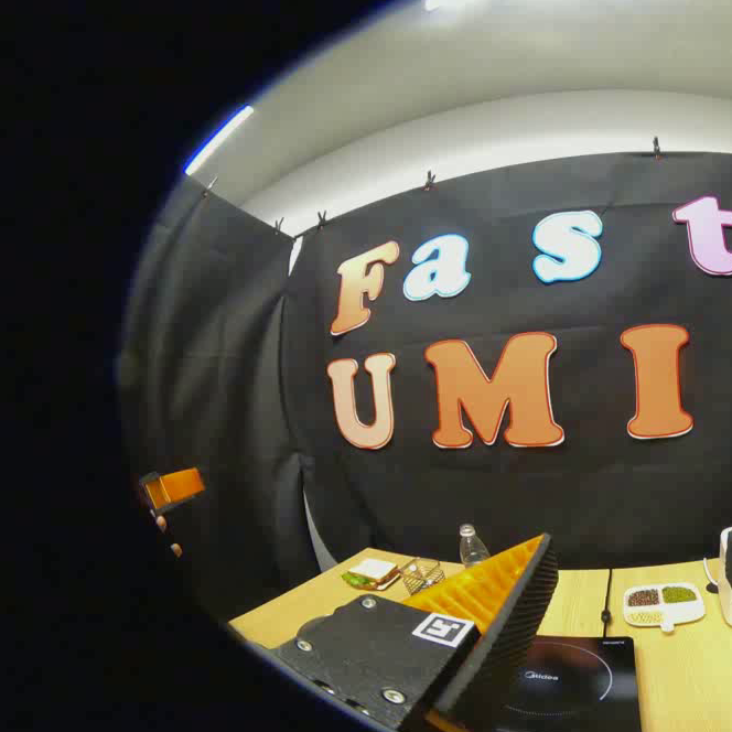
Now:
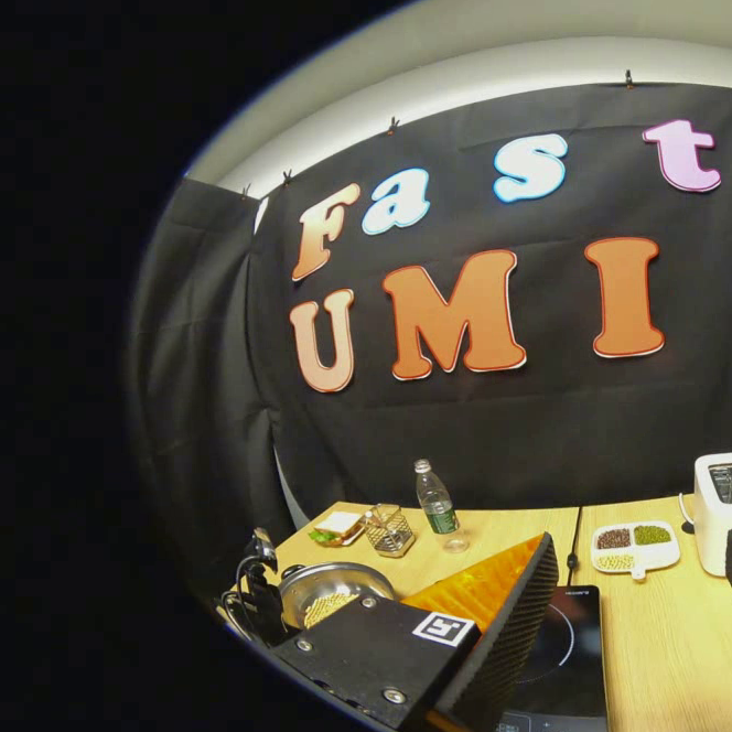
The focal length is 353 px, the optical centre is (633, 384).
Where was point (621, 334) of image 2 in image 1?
[653, 417]
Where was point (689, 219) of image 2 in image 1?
[716, 302]
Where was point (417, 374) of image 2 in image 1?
[457, 443]
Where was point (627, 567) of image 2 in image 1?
[657, 621]
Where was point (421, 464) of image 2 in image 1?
[466, 528]
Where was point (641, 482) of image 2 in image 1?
[668, 552]
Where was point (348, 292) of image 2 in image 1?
[390, 357]
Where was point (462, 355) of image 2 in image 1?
[503, 430]
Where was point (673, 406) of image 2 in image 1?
[700, 481]
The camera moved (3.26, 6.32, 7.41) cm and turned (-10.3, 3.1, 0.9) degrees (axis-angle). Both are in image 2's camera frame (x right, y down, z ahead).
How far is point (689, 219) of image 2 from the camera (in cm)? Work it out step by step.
Same point in image 1: (716, 302)
Lens distortion: too large to triangulate
Estimated depth: about 80.4 cm
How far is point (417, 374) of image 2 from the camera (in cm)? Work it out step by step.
Same point in image 1: (457, 443)
Lens distortion: too large to triangulate
Estimated depth: about 78.1 cm
